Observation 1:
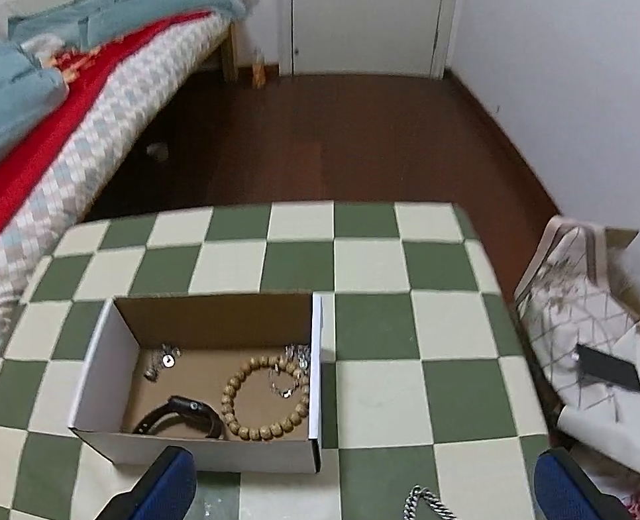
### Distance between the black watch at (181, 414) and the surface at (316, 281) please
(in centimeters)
The distance separating the black watch at (181, 414) and the surface at (316, 281) is roughly 19 cm.

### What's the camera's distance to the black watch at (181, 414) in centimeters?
In this image, the depth of the black watch at (181, 414) is roughly 29 cm.

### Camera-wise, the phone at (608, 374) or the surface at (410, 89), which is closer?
Between the phone at (608, 374) and the surface at (410, 89), the one closer to the camera is the phone at (608, 374).

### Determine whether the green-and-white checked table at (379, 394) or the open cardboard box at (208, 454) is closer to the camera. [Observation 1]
When the green-and-white checked table at (379, 394) and the open cardboard box at (208, 454) are compared by distance to the camera, the closer is the open cardboard box.

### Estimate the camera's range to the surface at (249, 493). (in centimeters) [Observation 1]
The depth of the surface at (249, 493) is 26 cm.

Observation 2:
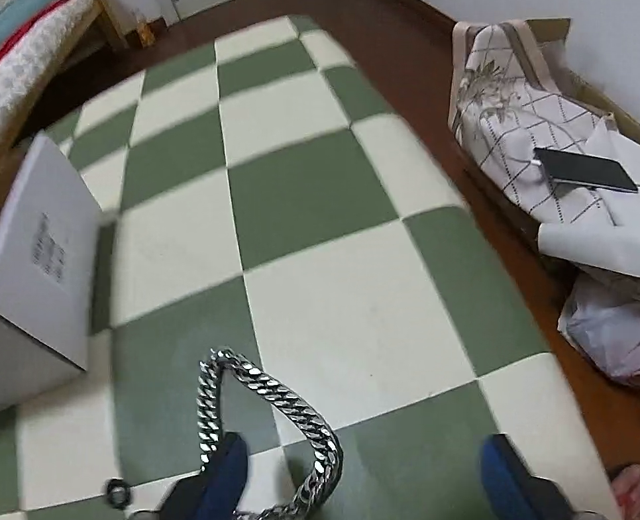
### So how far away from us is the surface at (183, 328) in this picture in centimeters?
Seen from the camera, the surface at (183, 328) lies at a depth of 18 cm.

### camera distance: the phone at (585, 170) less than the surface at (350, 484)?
No

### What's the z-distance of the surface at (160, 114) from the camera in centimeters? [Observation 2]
The camera sees the surface at (160, 114) at a depth of 30 cm.

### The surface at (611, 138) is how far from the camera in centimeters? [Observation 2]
The surface at (611, 138) lies at roughly 53 cm from the camera.

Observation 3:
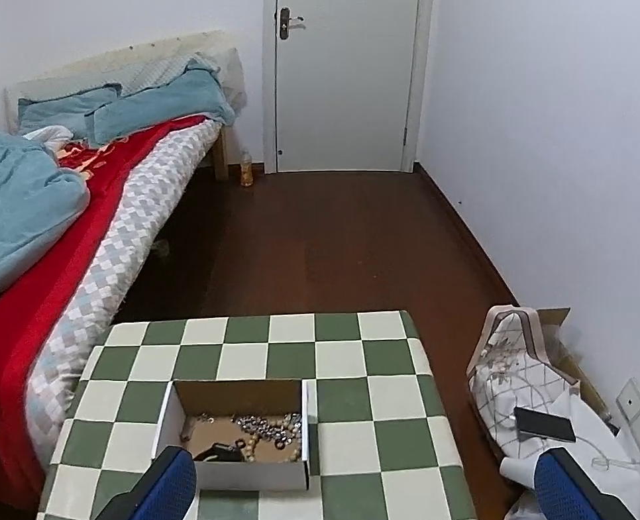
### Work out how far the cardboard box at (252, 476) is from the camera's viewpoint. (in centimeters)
From the viewpoint of this photo, the cardboard box at (252, 476) is 41 cm away.

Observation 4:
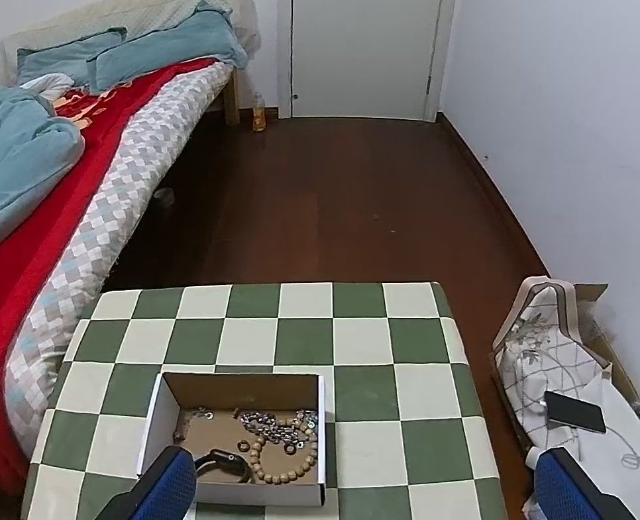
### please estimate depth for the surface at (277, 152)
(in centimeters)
The camera is separated from the surface at (277, 152) by 200 cm.

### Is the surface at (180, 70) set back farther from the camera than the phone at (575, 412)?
Yes

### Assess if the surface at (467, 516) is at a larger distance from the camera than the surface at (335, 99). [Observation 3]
No

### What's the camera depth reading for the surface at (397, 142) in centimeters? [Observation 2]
The surface at (397, 142) is at a depth of 22 cm.

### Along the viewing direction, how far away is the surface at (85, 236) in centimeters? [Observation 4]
The image puts the surface at (85, 236) at a depth of 72 cm.

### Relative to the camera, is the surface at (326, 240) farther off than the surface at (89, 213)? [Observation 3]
Yes

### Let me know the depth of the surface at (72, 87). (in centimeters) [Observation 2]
The z-distance from the camera to the surface at (72, 87) is 175 cm.

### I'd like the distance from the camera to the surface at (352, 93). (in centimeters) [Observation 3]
In camera coordinates, the surface at (352, 93) has a depth of 231 cm.

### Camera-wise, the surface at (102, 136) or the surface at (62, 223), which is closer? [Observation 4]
In the depth comparison of the surface at (102, 136) and the surface at (62, 223), the closer one is the surface at (62, 223).

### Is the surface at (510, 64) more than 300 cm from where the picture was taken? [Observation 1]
No

